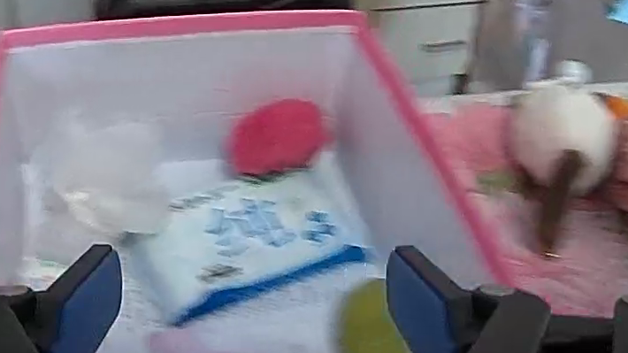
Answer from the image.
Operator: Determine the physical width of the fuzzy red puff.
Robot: 1.6 inches
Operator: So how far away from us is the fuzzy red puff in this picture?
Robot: 14.7 inches
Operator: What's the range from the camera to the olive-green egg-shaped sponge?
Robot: 12.3 inches
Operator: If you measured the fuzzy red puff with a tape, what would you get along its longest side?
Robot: 2.4 inches
